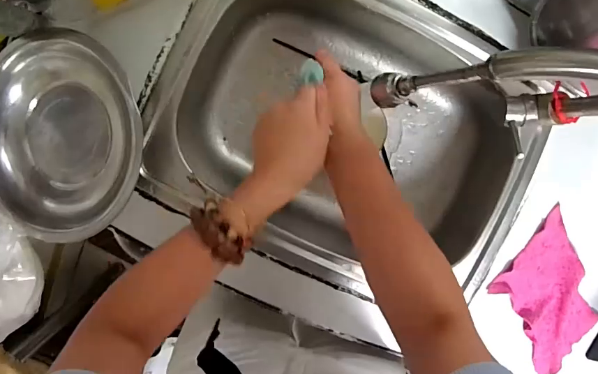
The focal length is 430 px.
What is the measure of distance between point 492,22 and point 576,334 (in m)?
0.56

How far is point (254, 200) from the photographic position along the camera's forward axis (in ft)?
1.33

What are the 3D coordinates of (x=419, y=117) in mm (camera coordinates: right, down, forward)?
(209, -114, 709)

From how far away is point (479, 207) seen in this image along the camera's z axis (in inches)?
26.24

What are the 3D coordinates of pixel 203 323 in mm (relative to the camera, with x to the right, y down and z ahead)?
(-146, 221, 643)

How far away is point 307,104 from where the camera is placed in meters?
0.43

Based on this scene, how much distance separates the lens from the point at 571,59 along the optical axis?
259mm

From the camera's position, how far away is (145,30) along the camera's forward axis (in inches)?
20.49

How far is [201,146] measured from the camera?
2.105 ft

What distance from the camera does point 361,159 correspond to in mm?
424

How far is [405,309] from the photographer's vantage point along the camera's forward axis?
392 mm

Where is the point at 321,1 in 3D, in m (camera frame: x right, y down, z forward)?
(0.039, -0.300, 0.651)

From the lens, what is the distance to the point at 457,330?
0.37 meters

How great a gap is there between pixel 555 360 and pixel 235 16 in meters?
0.81
